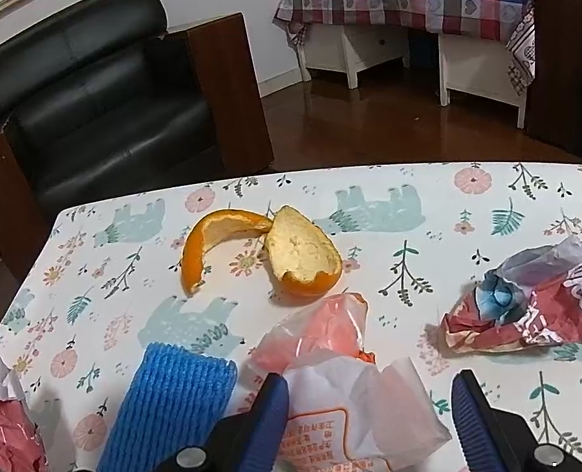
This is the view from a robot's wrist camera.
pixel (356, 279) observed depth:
19.9 cm
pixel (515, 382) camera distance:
13.3 cm
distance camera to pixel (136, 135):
101.8 cm
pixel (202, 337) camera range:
19.6 cm
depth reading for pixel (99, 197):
97.8 cm
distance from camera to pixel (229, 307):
20.7 cm
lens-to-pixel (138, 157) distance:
100.8 cm
